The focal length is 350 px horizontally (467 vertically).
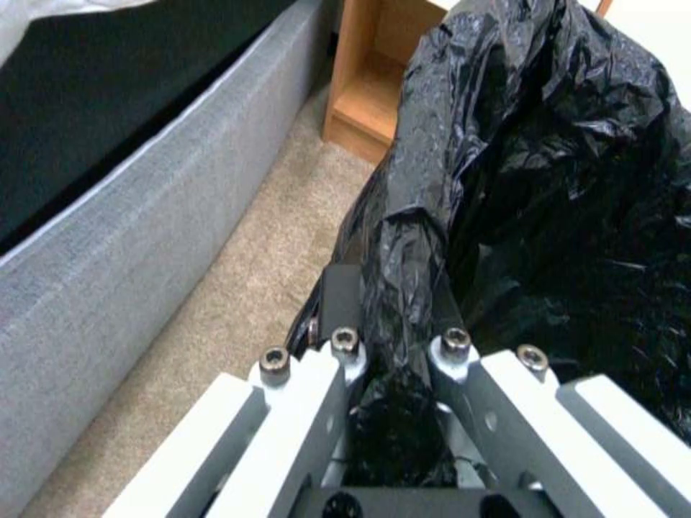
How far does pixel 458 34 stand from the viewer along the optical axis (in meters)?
0.141

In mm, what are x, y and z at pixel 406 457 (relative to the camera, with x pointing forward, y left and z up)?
(95, -16, -41)

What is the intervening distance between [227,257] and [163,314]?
13.0 cm

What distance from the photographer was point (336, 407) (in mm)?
87

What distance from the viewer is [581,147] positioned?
16.9 cm

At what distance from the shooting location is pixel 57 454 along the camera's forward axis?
347 mm

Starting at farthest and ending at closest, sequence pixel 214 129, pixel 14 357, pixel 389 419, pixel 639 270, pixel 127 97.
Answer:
pixel 214 129 > pixel 127 97 > pixel 14 357 > pixel 639 270 > pixel 389 419

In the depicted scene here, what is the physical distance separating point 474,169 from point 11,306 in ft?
1.082

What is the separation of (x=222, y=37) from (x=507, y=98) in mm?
419

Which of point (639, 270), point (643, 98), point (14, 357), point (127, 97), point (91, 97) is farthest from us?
point (127, 97)

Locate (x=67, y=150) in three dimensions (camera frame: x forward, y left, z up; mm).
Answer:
(296, 238, 68)

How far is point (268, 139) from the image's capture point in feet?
2.027

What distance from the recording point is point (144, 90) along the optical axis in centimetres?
35.5

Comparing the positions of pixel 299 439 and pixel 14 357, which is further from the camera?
pixel 14 357

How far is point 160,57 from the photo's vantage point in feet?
1.184

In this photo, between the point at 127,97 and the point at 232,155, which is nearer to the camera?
the point at 127,97

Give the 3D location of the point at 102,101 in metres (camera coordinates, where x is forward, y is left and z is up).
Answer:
(0.311, 0.218, 0.104)

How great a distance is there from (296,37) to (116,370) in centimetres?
48.1

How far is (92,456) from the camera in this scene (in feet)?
1.228

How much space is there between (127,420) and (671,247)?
49.3cm

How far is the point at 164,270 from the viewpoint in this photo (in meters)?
0.412

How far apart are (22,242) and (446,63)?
0.339m

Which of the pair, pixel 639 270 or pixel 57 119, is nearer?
pixel 639 270
